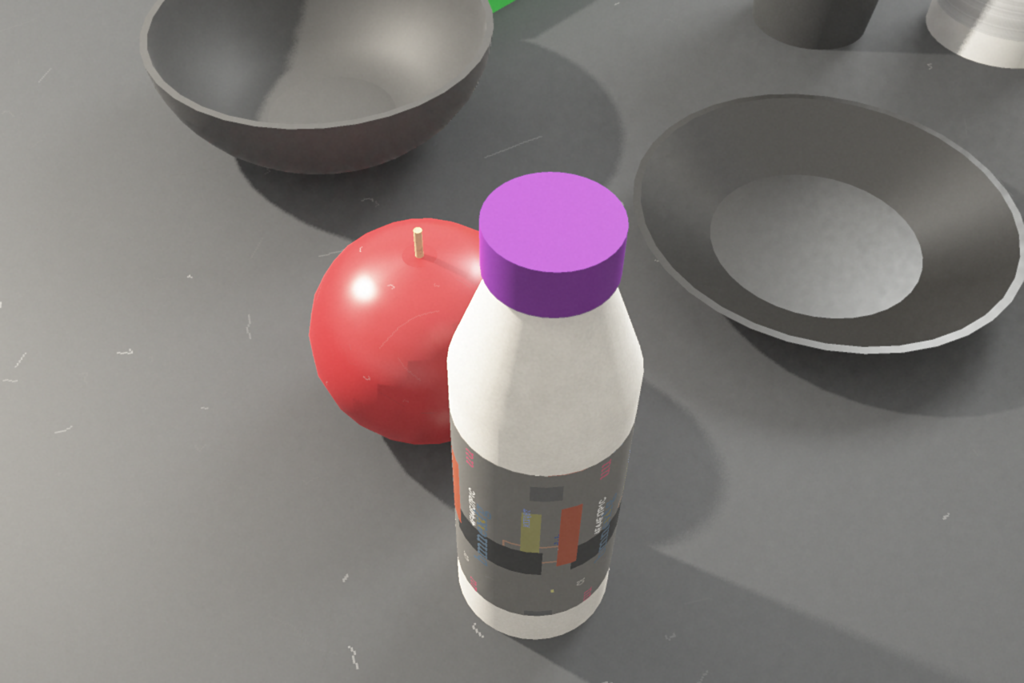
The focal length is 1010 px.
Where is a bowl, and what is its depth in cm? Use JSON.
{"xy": [316, 75], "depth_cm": 47.4}
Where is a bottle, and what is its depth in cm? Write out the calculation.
Location: (542, 405)
Edges: (450, 409), (638, 401)
Apparent size = √((638 − 450)² + (409 − 401)²) = 188 px
Real size ≈ 4.3 cm
Depth = focal length × real size / apparent size = 1010 × 4.3 / 188 = 23.1 cm
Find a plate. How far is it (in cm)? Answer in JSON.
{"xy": [830, 223], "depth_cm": 41.1}
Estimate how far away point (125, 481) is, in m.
0.33
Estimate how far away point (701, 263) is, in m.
0.39
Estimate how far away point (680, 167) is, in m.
0.42
